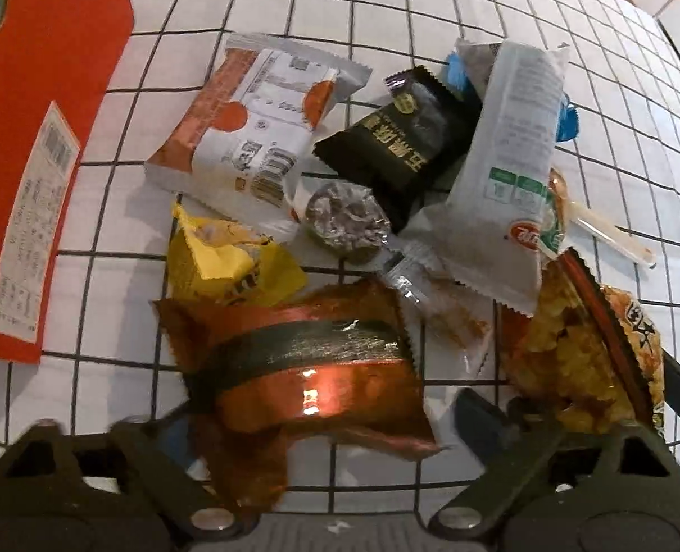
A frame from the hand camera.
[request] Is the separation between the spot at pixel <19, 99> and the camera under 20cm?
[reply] Yes.
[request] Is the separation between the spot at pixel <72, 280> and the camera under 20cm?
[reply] Yes.
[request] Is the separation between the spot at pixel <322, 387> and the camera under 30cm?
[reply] Yes.
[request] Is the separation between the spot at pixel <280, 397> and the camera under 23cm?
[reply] Yes.
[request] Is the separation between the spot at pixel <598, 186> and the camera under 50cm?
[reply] Yes.
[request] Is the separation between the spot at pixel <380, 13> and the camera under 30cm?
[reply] Yes.
